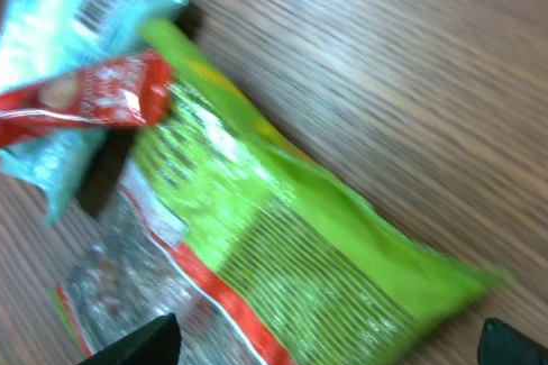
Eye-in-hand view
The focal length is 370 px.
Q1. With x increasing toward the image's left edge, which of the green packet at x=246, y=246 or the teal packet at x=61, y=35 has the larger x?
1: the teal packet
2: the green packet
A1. 1

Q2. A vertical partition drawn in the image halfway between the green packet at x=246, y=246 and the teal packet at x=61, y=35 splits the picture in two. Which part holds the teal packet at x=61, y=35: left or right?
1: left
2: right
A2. 1

